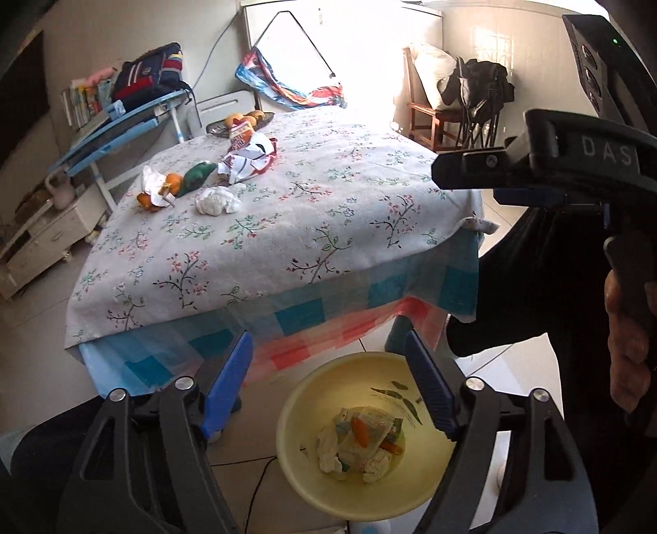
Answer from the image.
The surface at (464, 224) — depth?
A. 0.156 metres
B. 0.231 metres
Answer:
B
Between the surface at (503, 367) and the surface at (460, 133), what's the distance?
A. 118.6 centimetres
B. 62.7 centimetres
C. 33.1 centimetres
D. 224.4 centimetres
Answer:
A
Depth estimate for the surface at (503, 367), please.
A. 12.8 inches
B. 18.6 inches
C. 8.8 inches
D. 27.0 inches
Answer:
B
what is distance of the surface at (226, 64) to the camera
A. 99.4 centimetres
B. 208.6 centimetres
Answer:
A
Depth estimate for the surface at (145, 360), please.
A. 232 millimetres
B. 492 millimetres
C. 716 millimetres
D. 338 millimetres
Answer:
A
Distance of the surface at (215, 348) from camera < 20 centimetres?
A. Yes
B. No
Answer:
B
